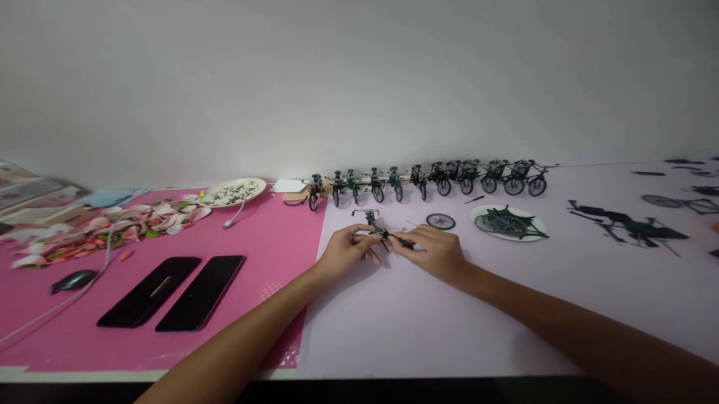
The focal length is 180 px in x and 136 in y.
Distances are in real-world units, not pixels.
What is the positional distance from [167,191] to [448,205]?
105.6 cm

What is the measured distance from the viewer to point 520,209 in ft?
1.52

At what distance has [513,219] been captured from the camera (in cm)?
41.1

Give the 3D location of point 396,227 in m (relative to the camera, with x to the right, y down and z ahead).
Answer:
(0.094, 0.081, 0.440)

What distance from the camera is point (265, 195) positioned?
24.46 inches

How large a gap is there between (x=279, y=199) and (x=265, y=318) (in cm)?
44.2

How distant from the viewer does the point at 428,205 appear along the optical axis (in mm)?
510

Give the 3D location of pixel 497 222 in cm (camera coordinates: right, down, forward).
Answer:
(32.5, 6.1, 41.2)

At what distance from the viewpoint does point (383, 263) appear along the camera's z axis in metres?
0.36

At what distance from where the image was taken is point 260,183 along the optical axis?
0.64 metres

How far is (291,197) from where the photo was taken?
0.59m

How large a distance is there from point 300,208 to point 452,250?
16.94 inches

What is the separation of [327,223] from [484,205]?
1.427 feet

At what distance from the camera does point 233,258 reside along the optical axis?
54.8 centimetres

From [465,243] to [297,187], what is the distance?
1.773 ft

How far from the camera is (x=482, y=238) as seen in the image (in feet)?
1.27

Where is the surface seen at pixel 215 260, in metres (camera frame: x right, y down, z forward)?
(-0.437, 0.238, 0.541)

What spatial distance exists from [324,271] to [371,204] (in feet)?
0.98
